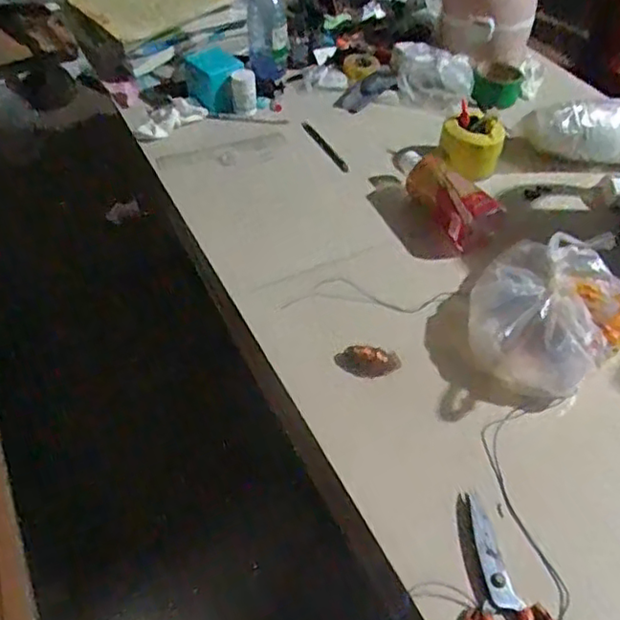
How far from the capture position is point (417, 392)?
667 millimetres

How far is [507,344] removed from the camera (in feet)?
2.160

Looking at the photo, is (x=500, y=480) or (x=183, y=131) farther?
(x=183, y=131)

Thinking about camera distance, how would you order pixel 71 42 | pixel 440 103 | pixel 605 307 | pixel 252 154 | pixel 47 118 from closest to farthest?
pixel 605 307
pixel 252 154
pixel 440 103
pixel 71 42
pixel 47 118

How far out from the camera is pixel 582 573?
53.8 centimetres

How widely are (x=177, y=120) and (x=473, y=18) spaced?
53.5 centimetres

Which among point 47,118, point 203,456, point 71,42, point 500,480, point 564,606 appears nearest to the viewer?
point 564,606

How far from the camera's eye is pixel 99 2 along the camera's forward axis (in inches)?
40.10

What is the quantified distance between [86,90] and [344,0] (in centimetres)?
84.2

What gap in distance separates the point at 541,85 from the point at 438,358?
652mm

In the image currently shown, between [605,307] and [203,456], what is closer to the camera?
[605,307]

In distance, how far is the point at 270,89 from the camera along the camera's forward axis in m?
1.062

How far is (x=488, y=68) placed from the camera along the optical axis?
3.555ft

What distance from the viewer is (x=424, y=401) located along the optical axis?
661 mm

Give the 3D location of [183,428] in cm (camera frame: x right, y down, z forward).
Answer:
(-14.9, 13.9, 73.6)

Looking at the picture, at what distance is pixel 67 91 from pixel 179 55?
0.762 metres

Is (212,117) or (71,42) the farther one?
(71,42)

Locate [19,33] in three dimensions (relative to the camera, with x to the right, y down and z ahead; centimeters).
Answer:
(-68.9, -65.7, 148.5)

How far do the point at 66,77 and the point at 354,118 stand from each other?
103.4cm

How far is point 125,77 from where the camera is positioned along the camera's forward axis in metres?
1.077

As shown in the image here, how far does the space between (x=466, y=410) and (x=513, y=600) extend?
0.622ft

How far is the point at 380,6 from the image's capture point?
3.865ft

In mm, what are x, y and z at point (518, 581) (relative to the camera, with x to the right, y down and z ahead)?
(175, 228, 526)
